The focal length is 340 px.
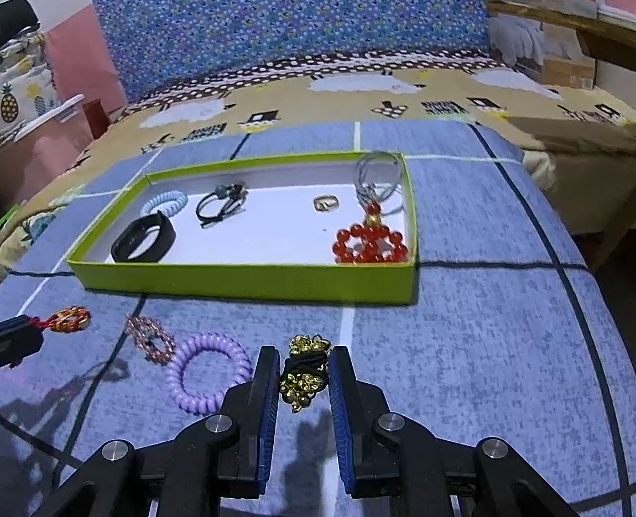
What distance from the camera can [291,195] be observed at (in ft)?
1.032

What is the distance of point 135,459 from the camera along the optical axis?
58mm

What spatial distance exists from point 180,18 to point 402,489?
1.612 m

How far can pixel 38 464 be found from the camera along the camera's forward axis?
12.8 centimetres

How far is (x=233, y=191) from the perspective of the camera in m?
0.324

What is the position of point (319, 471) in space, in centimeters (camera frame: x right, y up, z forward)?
(0.2, -9.7, 13.4)

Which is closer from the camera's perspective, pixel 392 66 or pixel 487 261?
pixel 487 261

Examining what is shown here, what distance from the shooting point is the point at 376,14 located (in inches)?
44.00

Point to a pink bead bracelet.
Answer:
[149,336]

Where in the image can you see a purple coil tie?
(208, 371)

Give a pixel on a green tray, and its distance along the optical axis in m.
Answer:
[248,282], 0.210 m

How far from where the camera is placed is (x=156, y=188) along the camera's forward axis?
350 mm

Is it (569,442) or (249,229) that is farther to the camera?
(249,229)

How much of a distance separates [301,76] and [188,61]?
581mm

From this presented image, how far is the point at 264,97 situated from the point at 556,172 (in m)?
0.784

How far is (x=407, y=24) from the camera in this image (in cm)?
113.9

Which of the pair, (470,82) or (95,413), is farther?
(470,82)

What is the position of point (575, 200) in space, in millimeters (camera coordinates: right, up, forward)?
(509, 119, 521)

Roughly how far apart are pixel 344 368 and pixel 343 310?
106mm

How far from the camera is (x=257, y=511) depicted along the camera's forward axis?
0.120 meters
